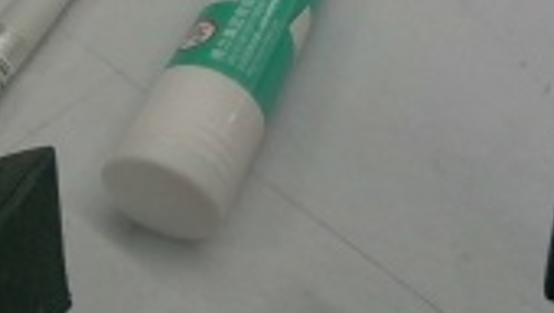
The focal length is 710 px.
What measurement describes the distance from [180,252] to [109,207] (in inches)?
0.76

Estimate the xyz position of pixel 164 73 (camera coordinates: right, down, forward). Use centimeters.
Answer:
(-2.4, -1.7, 14.7)

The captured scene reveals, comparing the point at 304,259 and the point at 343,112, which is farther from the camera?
the point at 343,112

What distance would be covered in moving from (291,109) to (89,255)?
0.06 metres

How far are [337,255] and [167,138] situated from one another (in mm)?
45

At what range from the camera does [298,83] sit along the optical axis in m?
0.18

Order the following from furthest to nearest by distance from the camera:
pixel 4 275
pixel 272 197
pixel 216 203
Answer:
1. pixel 272 197
2. pixel 216 203
3. pixel 4 275

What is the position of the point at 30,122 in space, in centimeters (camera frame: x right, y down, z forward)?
(-5.8, -0.8, 16.5)

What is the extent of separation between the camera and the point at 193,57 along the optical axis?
147 mm

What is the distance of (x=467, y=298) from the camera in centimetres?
14.7

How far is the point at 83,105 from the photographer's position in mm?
169

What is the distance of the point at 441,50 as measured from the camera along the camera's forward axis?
18.9 cm

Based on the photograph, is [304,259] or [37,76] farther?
[37,76]

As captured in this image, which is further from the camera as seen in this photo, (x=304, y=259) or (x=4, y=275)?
(x=304, y=259)

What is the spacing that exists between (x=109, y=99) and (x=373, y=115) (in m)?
0.06

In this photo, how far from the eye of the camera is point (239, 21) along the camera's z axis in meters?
0.15

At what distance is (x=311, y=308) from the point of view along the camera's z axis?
0.470ft

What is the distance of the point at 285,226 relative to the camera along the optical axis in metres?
0.15

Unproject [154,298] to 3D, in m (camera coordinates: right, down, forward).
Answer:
(-0.025, 0.028, 0.142)

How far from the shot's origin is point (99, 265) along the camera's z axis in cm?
14.5

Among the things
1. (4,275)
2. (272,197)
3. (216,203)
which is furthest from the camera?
(272,197)

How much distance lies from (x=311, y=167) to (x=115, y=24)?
0.220ft

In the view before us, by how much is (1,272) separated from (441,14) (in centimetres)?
15.3
